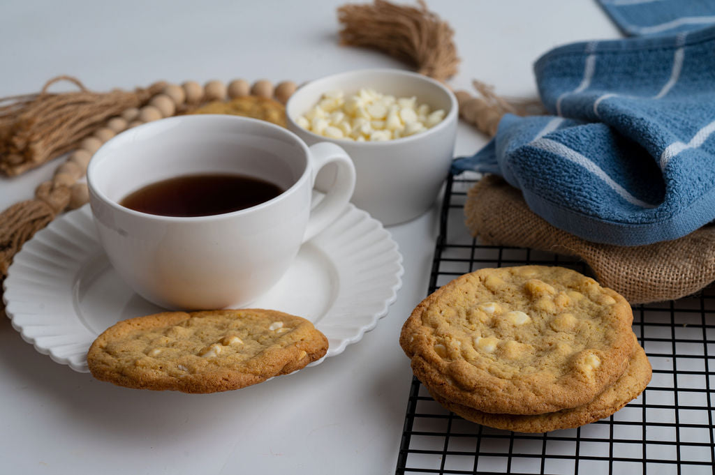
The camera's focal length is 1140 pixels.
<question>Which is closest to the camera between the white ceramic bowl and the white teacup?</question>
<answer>The white teacup.</answer>
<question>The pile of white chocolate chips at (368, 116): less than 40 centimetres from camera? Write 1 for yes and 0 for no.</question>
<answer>0</answer>
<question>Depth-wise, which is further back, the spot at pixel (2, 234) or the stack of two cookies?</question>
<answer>The spot at pixel (2, 234).</answer>
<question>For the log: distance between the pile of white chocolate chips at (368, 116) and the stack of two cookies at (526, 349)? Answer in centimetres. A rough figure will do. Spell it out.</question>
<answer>Eighteen centimetres.</answer>
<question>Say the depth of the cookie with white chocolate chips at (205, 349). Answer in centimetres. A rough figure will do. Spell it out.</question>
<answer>Forty-six centimetres.</answer>
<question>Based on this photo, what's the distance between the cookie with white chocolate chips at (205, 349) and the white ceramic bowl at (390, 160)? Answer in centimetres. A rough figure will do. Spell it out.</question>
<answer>Fifteen centimetres.</answer>
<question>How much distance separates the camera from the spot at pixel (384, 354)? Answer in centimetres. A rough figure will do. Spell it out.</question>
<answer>Fifty-one centimetres.</answer>
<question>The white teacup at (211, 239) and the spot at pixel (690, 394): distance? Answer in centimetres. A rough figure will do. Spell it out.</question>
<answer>Twenty-one centimetres.</answer>
